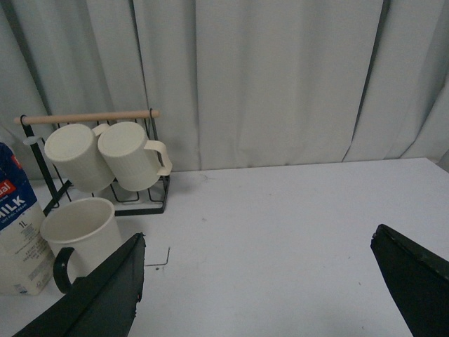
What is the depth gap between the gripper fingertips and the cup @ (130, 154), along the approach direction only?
about 29.6 cm
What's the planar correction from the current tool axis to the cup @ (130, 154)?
15.0 cm to the left / 11.6 cm down
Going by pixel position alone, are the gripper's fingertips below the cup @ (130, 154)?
yes
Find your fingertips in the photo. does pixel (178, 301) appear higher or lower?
lower
